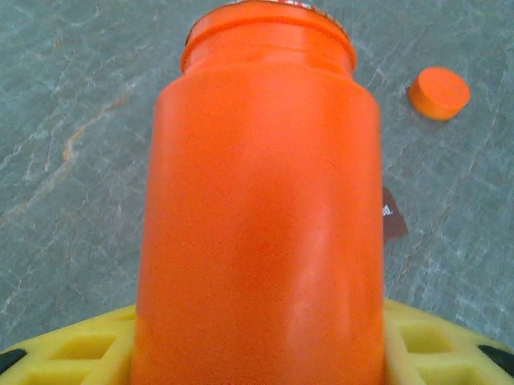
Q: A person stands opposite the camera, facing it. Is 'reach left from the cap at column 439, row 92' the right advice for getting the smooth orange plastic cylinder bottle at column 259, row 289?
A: No
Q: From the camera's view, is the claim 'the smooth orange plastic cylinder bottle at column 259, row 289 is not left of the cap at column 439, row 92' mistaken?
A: Yes
